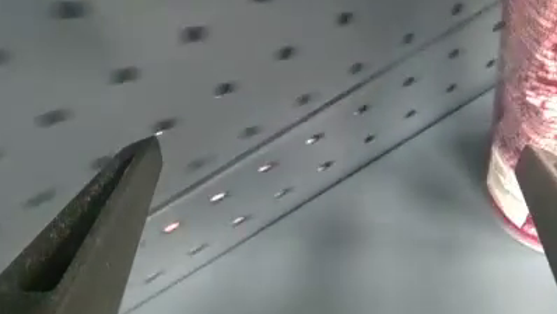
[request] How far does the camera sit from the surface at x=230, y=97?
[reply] ~6.6 in
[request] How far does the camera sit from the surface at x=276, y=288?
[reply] ~8.5 in
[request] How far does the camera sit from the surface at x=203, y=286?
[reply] ~8.9 in
